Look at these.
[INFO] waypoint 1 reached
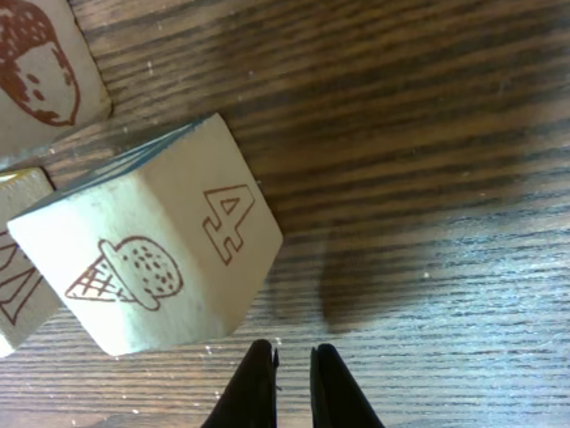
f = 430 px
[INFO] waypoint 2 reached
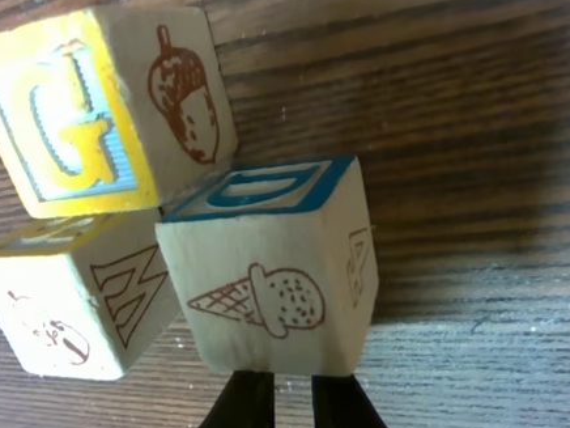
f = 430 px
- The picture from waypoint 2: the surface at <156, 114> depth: 0.067 metres
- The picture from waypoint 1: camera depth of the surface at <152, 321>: 0.069 metres
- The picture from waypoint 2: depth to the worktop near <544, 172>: 0.075 metres
